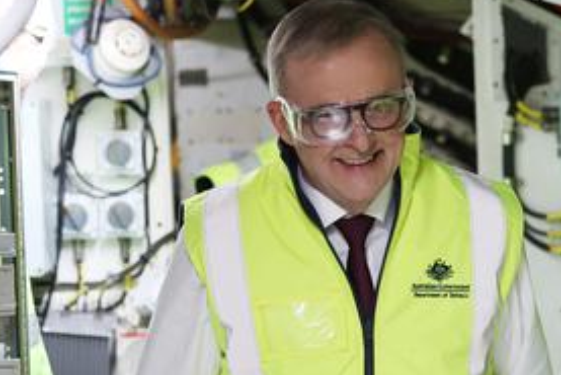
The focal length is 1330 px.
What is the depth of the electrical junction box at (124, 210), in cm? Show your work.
Opposite edges: (132, 190), (132, 237)
Physical span ≈ 19.4 cm
Apparent span = 237 - 190 = 47 px
Depth = focal length × physical span / apparent span = 1330 × 19.4 / 47 = 549.0 cm
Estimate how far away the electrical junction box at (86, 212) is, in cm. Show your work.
Opposite edges: (82, 193), (82, 239)
Physical span ≈ 18.9 cm
Apparent span = 239 - 193 = 46 px
Depth = focal length × physical span / apparent span = 1330 × 18.9 / 46 = 546.5 cm
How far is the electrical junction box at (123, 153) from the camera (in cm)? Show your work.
Opposite edges: (99, 153), (148, 153)
Physical span ≈ 20.2 cm
Apparent span = 148 - 99 = 49 px
Depth = focal length × physical span / apparent span = 1330 × 20.2 / 49 = 548.3 cm
